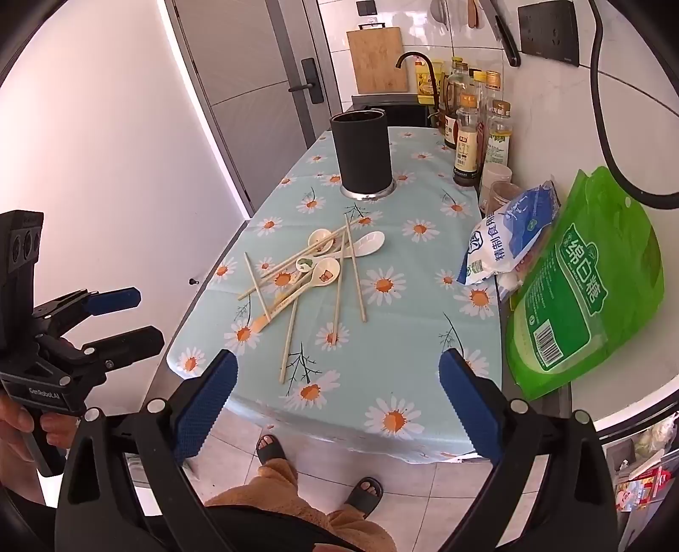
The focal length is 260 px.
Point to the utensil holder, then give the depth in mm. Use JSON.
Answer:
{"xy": [363, 149], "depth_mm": 424}

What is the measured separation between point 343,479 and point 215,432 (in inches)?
27.13

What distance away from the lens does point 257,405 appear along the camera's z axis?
0.285 meters

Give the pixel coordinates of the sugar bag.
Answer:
(586, 289)

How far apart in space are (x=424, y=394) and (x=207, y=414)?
23.8 cm

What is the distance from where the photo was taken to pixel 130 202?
3.444 ft

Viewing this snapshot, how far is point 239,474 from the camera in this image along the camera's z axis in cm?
92.5

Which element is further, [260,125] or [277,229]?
[260,125]

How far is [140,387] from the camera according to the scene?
1167mm

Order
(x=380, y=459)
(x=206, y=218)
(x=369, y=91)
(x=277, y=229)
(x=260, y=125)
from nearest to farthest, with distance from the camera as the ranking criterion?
(x=277, y=229)
(x=380, y=459)
(x=369, y=91)
(x=260, y=125)
(x=206, y=218)

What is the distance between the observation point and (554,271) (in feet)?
0.605

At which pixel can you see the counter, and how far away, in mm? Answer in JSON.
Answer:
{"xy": [425, 323], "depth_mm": 309}

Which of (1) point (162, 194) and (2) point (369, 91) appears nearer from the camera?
(2) point (369, 91)

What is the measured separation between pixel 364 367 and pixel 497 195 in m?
0.312

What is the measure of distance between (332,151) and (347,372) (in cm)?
63.1

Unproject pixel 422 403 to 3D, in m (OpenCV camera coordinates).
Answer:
(0.092, 0.130, 0.248)

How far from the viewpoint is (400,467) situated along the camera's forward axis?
0.854 metres

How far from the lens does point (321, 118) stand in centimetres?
126.3

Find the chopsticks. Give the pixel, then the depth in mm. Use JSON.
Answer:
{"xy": [355, 270], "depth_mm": 369}

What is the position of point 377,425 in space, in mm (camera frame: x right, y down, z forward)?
(43, 151, 243)

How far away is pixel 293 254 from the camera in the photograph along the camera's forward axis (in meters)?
0.434
